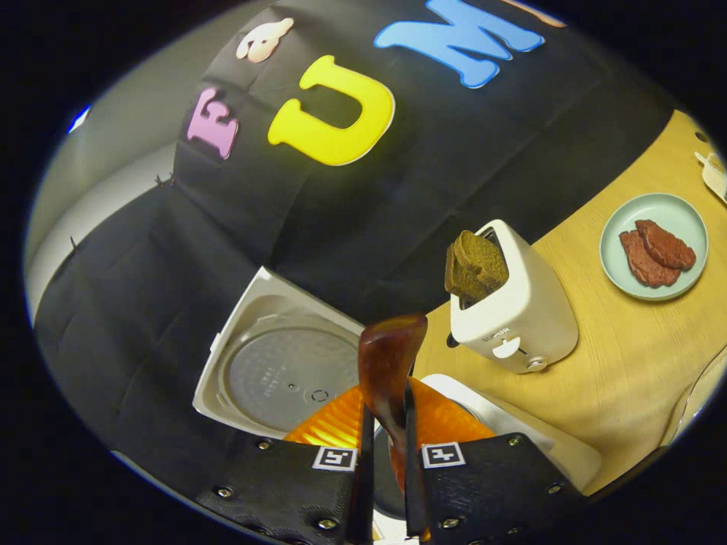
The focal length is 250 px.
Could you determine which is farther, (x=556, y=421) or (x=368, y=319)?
(x=368, y=319)

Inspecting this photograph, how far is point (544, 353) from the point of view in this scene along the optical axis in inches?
9.60

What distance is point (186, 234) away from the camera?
923 mm

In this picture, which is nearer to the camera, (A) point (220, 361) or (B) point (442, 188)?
(A) point (220, 361)

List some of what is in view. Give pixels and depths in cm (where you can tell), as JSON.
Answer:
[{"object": "pale wooden worktop", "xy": [625, 378]}, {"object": "toaster", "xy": [516, 317], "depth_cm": 22.7}]

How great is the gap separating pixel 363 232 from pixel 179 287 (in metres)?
0.956

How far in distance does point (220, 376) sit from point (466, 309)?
32.7 centimetres

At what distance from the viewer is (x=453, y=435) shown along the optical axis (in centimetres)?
7.3

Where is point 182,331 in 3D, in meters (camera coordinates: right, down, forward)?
(-0.920, 0.326, 0.938)

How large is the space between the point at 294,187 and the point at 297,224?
0.131 m

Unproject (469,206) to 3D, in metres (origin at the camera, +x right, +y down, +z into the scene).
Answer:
(0.244, -0.177, 0.507)

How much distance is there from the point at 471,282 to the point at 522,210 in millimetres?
312

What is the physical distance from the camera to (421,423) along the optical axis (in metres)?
0.086

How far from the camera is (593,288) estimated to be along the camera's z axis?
264 mm

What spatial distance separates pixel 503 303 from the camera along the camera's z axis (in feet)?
0.817

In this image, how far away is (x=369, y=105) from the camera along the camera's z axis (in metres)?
0.432

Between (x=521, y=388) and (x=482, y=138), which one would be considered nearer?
(x=521, y=388)

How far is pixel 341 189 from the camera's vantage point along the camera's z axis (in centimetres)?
59.8
